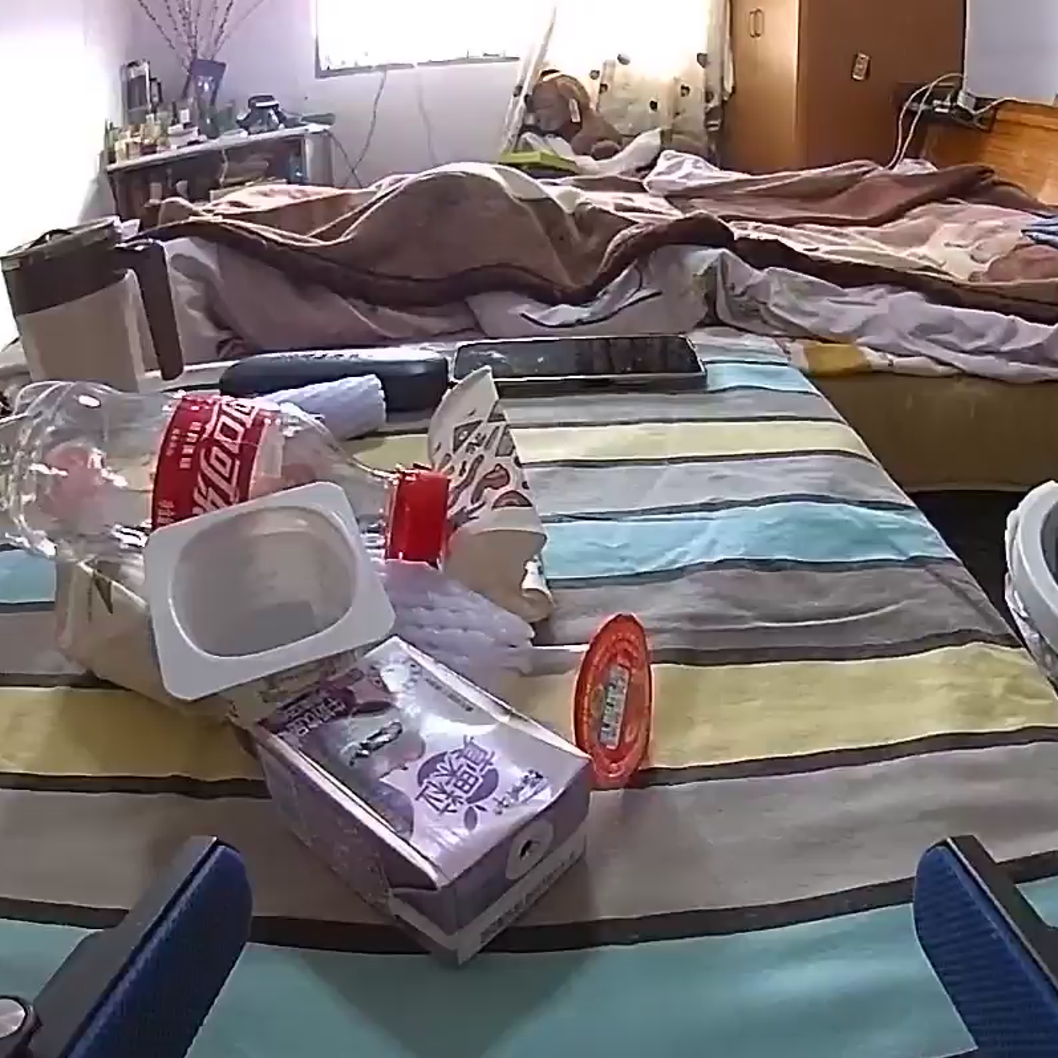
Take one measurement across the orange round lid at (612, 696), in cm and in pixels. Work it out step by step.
Actual span ≈ 4.6 cm
Endpoints: (612, 616), (612, 787)
Apparent span = 787 − 616 = 171 px
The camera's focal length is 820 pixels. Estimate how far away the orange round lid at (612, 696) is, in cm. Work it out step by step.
Distance = focal length × actual span / apparent span = 820 × 4.6 / 171 = 22.1 cm
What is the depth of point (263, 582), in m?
0.21
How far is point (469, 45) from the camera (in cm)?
233.9
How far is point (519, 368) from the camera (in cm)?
49.0
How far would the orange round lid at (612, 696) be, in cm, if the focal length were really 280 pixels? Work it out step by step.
Distance = focal length × actual span / apparent span = 280 × 4.6 / 171 = 7.5 cm
